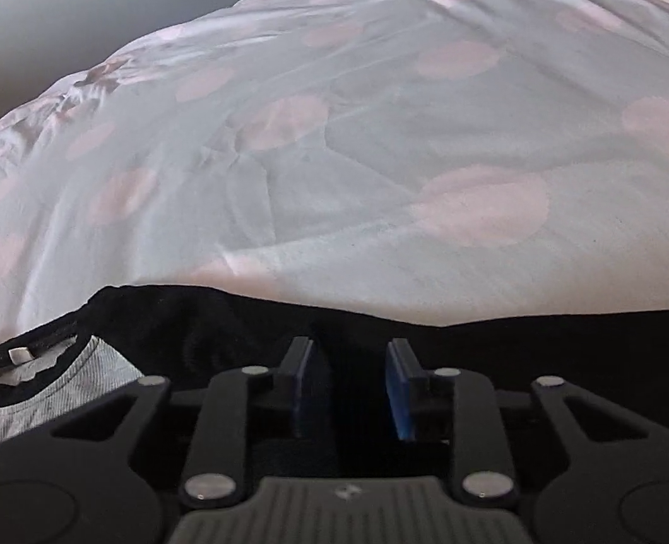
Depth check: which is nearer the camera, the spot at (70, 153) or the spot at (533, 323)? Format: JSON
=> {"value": "spot at (533, 323)"}
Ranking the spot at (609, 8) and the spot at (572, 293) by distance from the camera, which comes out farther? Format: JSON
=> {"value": "spot at (609, 8)"}
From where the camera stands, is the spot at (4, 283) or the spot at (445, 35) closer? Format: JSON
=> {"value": "spot at (4, 283)"}
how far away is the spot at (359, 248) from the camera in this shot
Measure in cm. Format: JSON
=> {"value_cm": 25.1}
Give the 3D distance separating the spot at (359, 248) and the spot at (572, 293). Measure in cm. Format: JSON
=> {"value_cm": 11.2}
